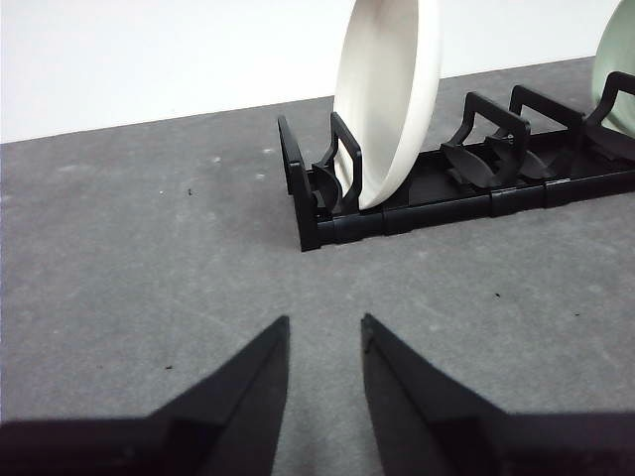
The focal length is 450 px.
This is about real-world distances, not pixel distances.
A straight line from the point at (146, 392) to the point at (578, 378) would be 243 millimeters long.
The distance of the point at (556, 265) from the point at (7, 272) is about 434 millimeters.
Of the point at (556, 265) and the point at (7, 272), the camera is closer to the point at (556, 265).
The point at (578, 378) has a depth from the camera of 247 millimeters.
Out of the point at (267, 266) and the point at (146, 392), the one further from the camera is the point at (267, 266).
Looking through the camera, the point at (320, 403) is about 247 millimeters away.
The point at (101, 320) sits 318 millimeters from the camera.
